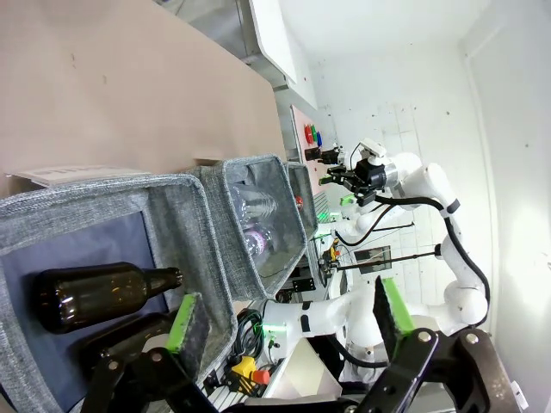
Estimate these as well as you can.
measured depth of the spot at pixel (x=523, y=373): 2.58 m
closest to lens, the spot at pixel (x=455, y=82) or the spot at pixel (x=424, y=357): the spot at pixel (x=424, y=357)
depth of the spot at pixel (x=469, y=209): 3.24 m
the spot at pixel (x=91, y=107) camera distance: 0.31 m
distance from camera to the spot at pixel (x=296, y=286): 2.11 m
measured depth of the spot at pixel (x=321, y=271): 2.05 m
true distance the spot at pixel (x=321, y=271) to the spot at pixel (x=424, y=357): 2.01 m
